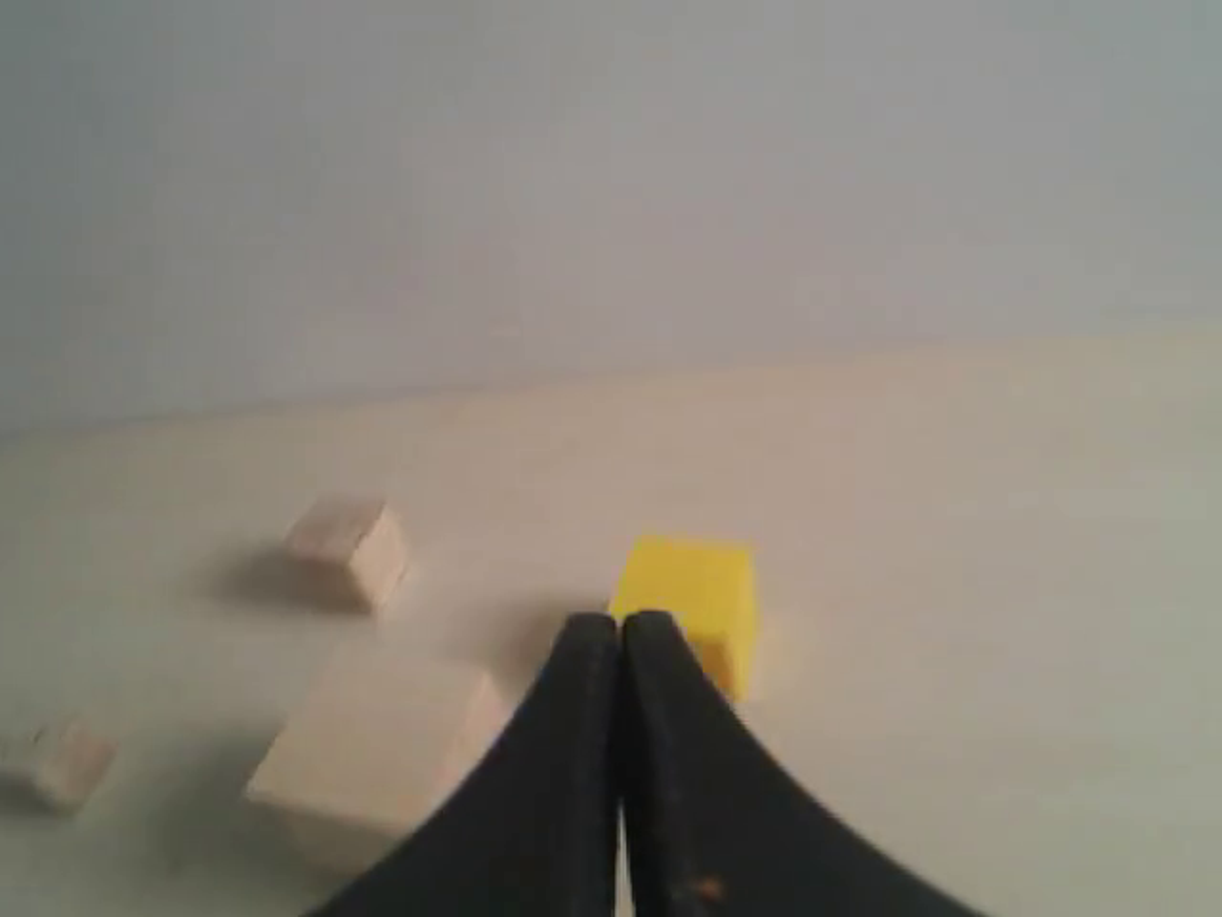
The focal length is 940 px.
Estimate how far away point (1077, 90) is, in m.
0.554
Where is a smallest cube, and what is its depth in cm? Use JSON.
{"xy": [350, 543], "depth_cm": 53.9}
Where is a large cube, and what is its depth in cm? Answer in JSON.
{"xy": [697, 581], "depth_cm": 45.9}
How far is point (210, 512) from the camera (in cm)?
66.2
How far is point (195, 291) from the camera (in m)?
0.697
